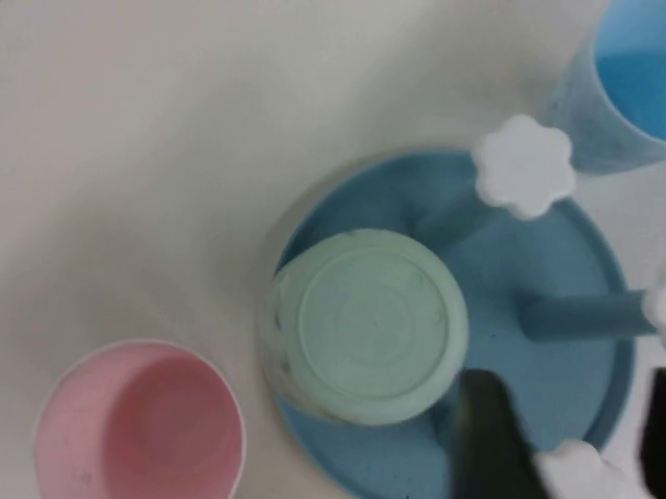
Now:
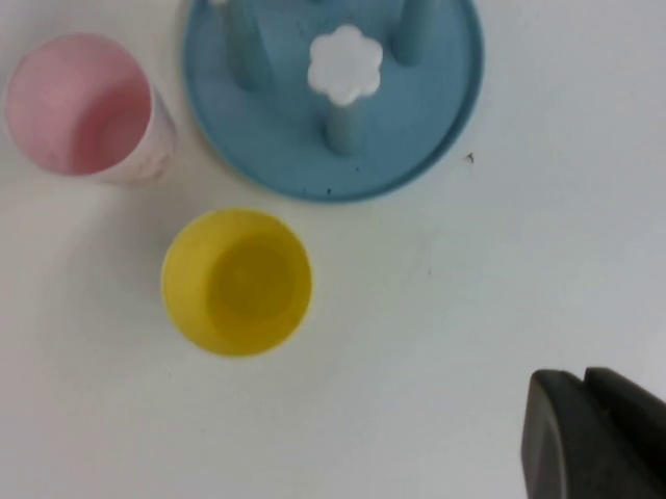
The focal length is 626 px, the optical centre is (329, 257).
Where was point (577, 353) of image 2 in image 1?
out of view
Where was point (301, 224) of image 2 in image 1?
out of view
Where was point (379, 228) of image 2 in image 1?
out of view
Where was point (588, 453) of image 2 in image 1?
on the gripper
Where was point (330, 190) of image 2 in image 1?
[414, 478]
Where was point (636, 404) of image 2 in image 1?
on the gripper
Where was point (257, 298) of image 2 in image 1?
out of view
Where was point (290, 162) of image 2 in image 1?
[367, 439]
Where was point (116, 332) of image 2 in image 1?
out of view
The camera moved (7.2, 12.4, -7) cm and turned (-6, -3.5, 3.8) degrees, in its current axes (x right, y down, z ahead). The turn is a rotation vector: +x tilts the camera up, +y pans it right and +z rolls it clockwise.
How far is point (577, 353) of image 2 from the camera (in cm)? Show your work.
In image 1: out of view, so can't triangulate
Depth by eye ≈ 40.6 cm
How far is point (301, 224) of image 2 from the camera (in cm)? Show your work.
In image 1: out of view, so can't triangulate
Depth by eye ≈ 41.4 cm
